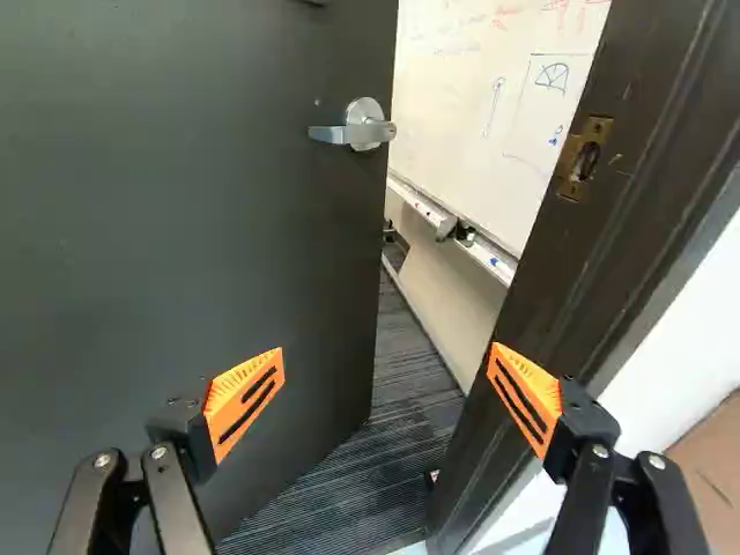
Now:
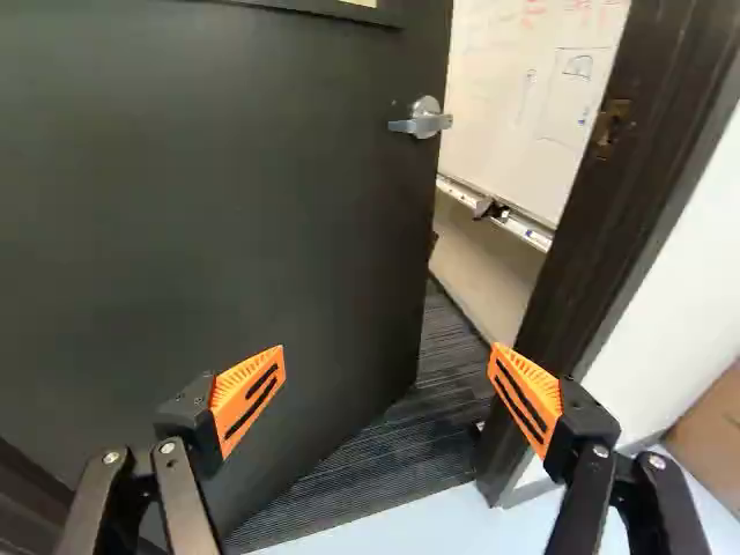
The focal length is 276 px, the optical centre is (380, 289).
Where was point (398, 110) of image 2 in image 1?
[328, 113]
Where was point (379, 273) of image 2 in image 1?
[312, 308]
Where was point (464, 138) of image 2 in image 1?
[431, 148]
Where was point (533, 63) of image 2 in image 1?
[504, 70]
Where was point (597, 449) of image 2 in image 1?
on the gripper
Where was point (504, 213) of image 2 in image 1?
[470, 235]
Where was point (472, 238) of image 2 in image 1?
[438, 256]
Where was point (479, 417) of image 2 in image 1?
[435, 462]
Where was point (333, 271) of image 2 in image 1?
[242, 310]
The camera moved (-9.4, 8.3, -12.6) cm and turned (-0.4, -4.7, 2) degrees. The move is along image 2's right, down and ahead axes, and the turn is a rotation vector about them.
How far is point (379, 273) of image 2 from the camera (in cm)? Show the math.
Match in image 1: (312, 308)
Lens distortion: small
Without the rotation = (312, 308) rotated by (0.4, 4.7, -2) degrees = (336, 308)
Parallax in x = 336 - 379 = -43 px
Pixels from centre = 336 - 380 = -44 px
Depth = (focal length * move right - pixels from centre * move ahead) / parallax = (276 * (-9.4) - (-44) * (-12.6)) / (-43) = (-2594.4 - 554.4) / (-43) = -3148.8 / (-43) = 73.2 cm
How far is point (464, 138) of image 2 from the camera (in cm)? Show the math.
Match in image 1: (431, 148)
Lens distortion: small
Without the rotation = (431, 148) rotated by (0.4, 4.7, -2) degrees = (450, 141)
Parallax in x = 450 - 464 = -14 px
Pixels from centre = 450 - 380 = 70 px
Depth = (focal length * move right - pixels from centre * move ahead) / parallax = (276 * (-9.4) - 70 * (-12.6)) / (-14) = (-2594.4 - (-882)) / (-14) = -1712.4 / (-14) = 122.3 cm
